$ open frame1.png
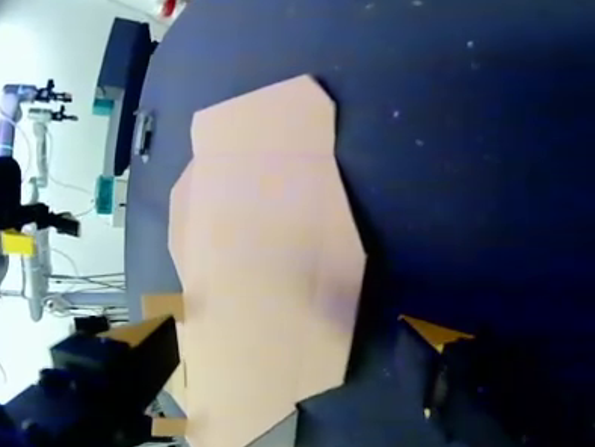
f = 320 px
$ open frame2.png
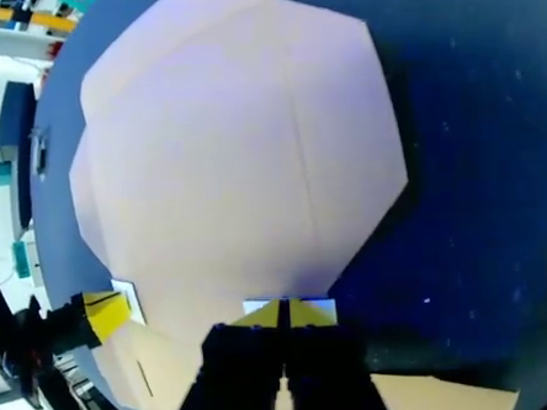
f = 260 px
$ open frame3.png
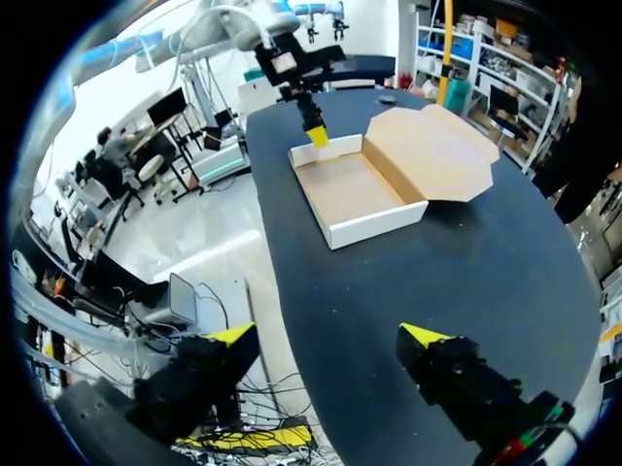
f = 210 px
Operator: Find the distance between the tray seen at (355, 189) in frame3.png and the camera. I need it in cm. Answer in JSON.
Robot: {"estimate_cm": 31.4}
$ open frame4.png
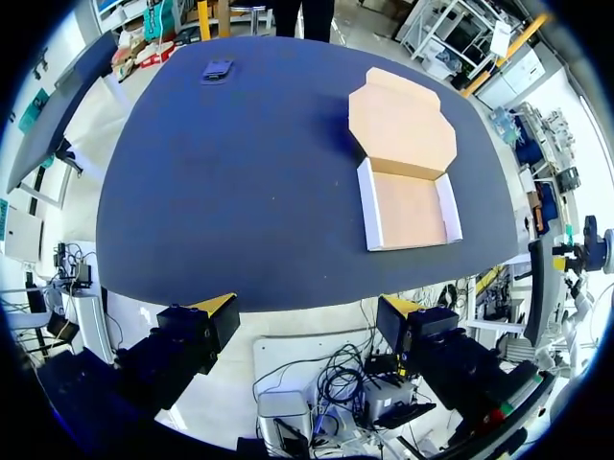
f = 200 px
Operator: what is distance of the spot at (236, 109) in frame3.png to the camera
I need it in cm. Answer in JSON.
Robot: {"estimate_cm": 230.5}
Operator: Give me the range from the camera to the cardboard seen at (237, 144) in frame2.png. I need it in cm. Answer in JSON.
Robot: {"estimate_cm": 10.9}
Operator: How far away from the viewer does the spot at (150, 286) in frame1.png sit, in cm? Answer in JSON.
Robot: {"estimate_cm": 45.7}
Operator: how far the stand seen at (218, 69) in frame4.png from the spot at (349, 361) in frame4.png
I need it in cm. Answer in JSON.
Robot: {"estimate_cm": 125.4}
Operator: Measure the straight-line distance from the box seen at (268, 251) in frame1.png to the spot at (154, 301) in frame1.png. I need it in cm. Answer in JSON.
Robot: {"estimate_cm": 18.2}
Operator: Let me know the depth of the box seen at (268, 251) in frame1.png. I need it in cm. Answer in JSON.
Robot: {"estimate_cm": 18.5}
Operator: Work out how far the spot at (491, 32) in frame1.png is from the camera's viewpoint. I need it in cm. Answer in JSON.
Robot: {"estimate_cm": 8.1}
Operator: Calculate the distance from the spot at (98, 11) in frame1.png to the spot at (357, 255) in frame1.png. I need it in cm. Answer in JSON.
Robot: {"estimate_cm": 359.4}
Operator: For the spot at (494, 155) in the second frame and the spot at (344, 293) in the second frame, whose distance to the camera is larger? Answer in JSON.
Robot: {"estimate": "spot at (344, 293) in the second frame"}
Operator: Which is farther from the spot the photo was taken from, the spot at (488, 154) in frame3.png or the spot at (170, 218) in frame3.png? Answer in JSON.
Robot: {"estimate": "spot at (170, 218) in frame3.png"}
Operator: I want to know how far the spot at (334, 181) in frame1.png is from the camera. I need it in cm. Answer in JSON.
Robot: {"estimate_cm": 14.3}
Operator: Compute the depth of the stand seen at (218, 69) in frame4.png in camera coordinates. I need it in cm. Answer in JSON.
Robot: {"estimate_cm": 31.9}
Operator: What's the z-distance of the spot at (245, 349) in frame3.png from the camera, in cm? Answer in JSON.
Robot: {"estimate_cm": 8.4}
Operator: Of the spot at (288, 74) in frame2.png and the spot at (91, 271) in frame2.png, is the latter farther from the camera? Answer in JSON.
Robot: {"estimate": true}
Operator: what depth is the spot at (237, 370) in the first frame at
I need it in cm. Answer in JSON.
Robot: {"estimate_cm": 21.5}
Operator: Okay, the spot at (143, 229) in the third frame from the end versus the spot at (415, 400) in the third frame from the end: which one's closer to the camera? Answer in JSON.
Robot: {"estimate": "spot at (415, 400) in the third frame from the end"}
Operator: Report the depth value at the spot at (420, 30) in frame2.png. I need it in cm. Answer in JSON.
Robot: {"estimate_cm": 6.9}
